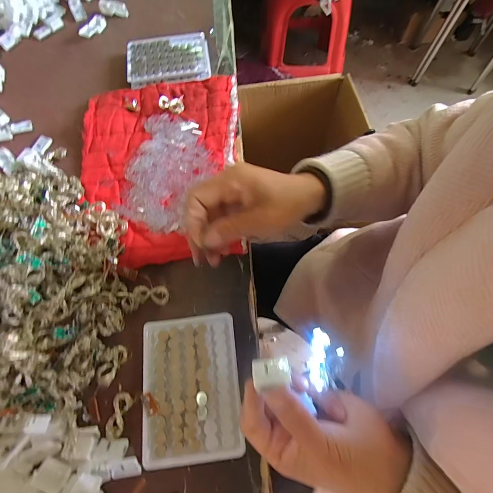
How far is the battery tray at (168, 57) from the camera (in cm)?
47.4
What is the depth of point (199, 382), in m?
0.282
